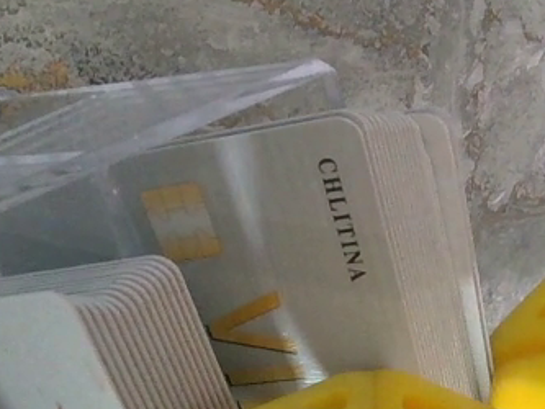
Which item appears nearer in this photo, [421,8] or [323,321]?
[323,321]

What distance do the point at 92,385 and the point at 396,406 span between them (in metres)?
0.035

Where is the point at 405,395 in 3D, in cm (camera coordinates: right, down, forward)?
(1.7, 2.4, 8.1)

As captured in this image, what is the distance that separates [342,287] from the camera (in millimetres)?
87

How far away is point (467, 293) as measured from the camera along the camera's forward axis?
94mm

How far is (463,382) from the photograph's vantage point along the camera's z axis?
9.5cm

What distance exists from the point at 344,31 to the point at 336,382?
116mm

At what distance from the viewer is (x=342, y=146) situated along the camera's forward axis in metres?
0.080

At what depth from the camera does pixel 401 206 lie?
0.277 feet

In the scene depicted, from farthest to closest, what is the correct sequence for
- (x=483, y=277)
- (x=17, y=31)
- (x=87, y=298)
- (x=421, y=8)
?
(x=483, y=277) → (x=421, y=8) → (x=17, y=31) → (x=87, y=298)

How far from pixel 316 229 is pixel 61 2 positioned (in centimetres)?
7.7

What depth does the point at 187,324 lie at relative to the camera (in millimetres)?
82

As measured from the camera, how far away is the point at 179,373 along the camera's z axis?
0.265 ft

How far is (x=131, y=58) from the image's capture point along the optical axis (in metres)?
0.139

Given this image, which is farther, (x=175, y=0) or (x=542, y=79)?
(x=542, y=79)

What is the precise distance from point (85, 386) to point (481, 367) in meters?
0.058

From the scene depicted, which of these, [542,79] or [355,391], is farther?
[542,79]

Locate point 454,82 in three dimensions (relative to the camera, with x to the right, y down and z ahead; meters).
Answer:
(0.062, -0.041, 0.211)

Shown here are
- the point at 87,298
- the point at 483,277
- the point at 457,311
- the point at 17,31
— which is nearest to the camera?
the point at 87,298

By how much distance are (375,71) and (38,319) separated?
0.446ft

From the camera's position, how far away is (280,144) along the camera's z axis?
81 millimetres

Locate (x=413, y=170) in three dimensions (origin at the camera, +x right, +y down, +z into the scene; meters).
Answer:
(0.019, -0.005, 0.085)

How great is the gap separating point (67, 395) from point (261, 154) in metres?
0.035
